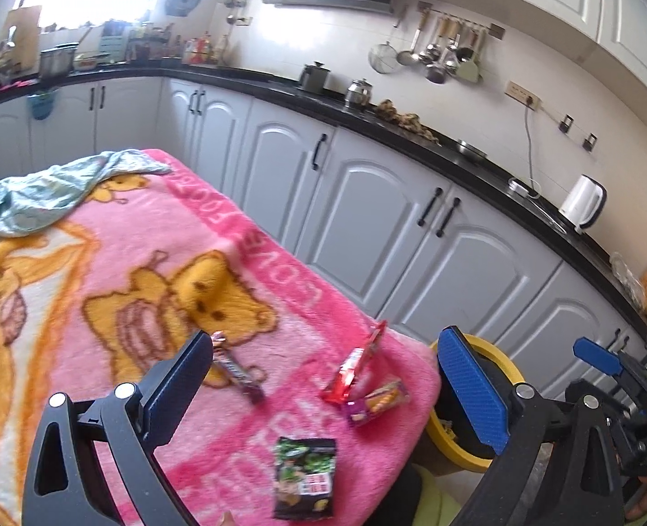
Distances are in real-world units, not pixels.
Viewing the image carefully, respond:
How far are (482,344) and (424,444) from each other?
0.241m

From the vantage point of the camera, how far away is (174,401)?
7.3cm

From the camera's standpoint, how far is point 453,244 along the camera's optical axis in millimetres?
742

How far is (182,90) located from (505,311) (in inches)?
67.85

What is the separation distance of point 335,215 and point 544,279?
70.9cm

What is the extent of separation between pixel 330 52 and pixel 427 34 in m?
0.545

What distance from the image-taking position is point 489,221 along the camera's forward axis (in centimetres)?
65.7

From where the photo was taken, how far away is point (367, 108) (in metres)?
1.106

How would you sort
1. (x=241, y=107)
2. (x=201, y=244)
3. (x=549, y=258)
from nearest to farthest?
(x=201, y=244) < (x=549, y=258) < (x=241, y=107)

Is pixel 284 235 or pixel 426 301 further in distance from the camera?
pixel 284 235

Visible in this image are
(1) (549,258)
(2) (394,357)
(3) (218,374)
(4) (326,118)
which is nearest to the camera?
(3) (218,374)

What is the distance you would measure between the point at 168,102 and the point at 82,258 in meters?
1.437

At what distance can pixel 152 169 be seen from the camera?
1.600 ft

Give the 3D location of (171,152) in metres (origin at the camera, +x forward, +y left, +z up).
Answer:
(1.346, 0.881, 0.636)

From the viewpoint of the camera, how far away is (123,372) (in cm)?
19.6

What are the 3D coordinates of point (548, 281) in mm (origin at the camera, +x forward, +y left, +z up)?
(603, -648, -57)

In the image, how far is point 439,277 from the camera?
2.638 feet

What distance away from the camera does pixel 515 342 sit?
71.8 centimetres

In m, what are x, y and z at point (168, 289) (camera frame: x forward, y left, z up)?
(0.293, 0.185, -0.032)

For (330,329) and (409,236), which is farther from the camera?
(409,236)

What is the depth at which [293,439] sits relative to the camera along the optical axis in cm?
21.3

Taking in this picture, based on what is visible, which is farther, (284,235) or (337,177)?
(284,235)

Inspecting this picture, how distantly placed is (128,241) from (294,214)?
0.736 metres
